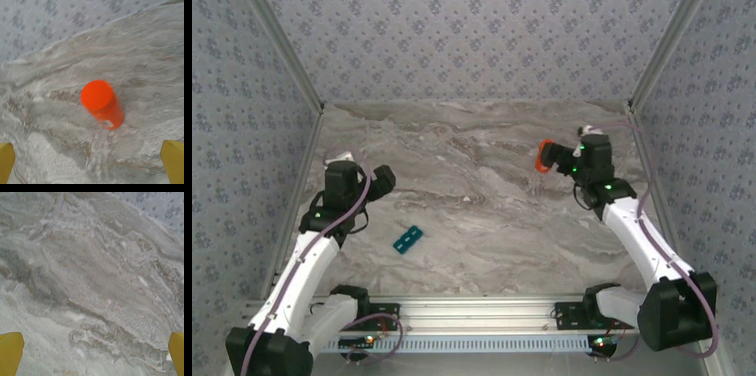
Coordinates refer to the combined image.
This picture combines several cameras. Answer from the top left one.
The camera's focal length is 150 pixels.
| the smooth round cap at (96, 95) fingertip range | 13.3 centimetres. |
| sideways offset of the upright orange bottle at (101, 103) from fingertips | 2.2 centimetres to the right. |
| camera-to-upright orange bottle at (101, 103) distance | 21.3 centimetres. |
